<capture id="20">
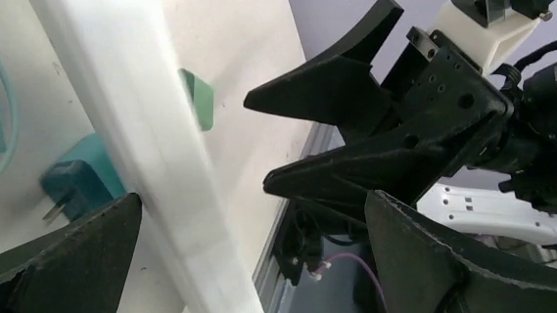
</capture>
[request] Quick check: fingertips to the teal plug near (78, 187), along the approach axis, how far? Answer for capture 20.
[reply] around 32 mm
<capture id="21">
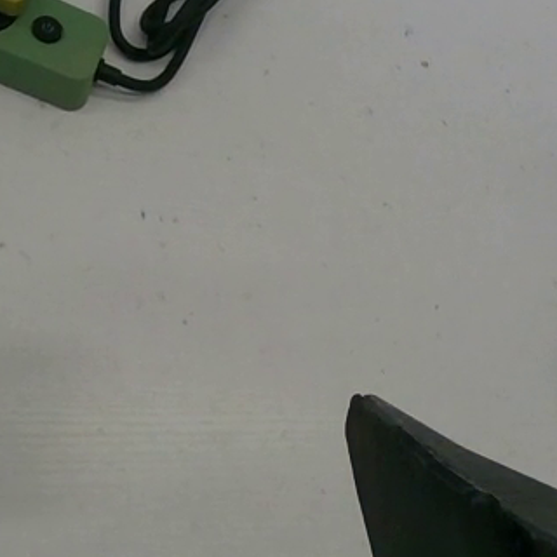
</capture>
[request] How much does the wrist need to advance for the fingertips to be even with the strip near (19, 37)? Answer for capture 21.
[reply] around 253 mm
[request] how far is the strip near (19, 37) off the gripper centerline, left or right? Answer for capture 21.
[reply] left 77 mm
